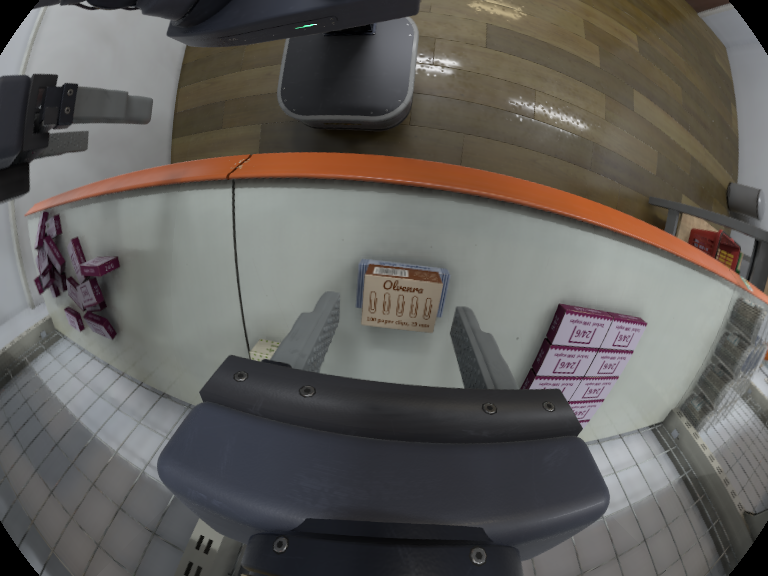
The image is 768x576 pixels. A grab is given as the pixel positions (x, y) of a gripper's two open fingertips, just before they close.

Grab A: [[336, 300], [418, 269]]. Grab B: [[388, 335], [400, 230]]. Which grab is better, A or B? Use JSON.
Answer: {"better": "B", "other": "finger_hits_object"}

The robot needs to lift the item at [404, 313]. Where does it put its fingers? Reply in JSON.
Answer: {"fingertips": [[350, 254], [444, 322]]}

